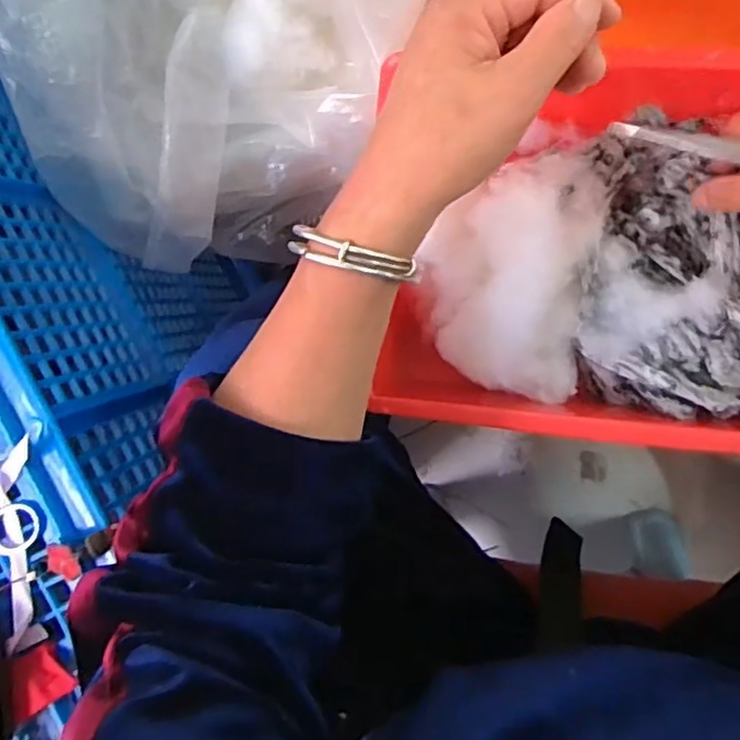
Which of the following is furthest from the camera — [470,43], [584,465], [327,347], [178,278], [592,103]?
[584,465]

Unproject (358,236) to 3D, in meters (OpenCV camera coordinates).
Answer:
(-0.005, -0.059, 0.276)

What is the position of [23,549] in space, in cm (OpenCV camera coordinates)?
(-19.6, 9.9, 37.4)

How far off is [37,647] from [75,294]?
0.763ft

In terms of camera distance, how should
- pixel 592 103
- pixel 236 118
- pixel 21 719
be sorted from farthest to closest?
pixel 236 118
pixel 592 103
pixel 21 719

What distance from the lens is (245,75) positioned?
488 mm

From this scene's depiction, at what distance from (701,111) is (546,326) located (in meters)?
0.198

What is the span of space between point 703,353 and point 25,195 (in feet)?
1.620

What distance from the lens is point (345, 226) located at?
0.278 m

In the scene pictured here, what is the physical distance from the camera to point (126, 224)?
0.492 m

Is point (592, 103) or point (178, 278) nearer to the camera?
point (592, 103)

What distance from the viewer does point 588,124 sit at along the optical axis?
467mm

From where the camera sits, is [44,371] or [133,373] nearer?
[44,371]

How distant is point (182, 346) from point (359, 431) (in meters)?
0.285

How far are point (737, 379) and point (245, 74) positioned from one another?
0.417 meters

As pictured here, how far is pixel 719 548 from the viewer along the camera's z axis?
31.07 inches

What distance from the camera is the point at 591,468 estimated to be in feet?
2.670

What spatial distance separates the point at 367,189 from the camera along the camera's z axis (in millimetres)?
272

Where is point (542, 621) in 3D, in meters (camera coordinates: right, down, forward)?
(0.119, 0.171, 0.464)

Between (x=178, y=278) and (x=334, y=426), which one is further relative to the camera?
(x=178, y=278)

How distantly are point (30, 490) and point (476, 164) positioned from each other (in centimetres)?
30.6

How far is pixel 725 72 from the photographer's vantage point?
39.9 cm

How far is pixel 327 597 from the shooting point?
13.93 inches
